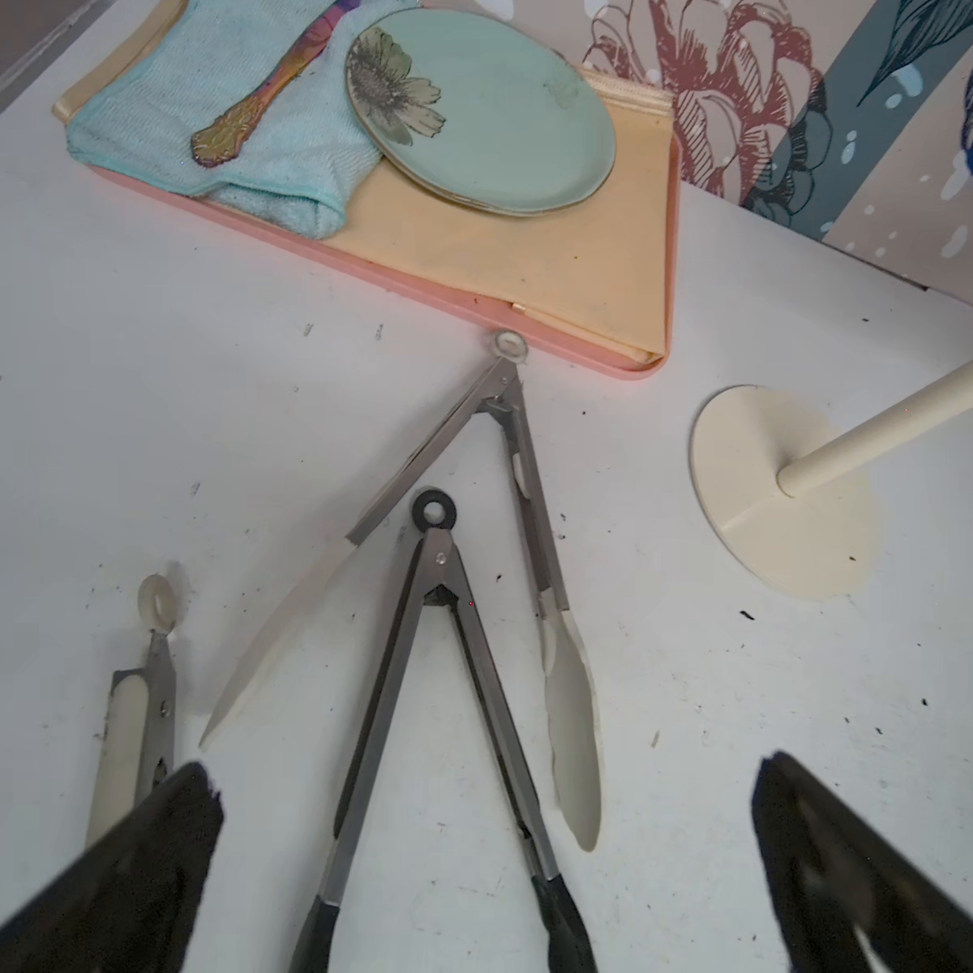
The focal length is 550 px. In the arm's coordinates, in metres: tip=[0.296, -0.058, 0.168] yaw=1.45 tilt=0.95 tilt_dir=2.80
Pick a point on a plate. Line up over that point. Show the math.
Plate: at (472, 103)
Where the gripper would land: (374, 771)
Offset right in the picture ~ 0.040 m
Offset up in the picture ~ 0.416 m
Picture right, in the arm's axes = (cos(yaw), sin(yaw)) = (cos(1.45), sin(1.45)) = (0.121, 0.993)
Picture up, in the arm's axes = (-sin(yaw), cos(yaw)) = (-0.993, 0.121)
Move = offset right * picture right + offset up * picture up = 0.040 * (0.121, 0.993) + 0.416 * (-0.993, 0.121) = (-0.408, 0.090) m
Target = tip + move = (0.296, -0.058) + (-0.408, 0.090) = (-0.112, 0.032) m
Distance to move = sqrt((-0.408)**2 + 0.090**2) = 0.418 m
Already lined up (within 0.02 m)? 0.418 >= 0.02, so no
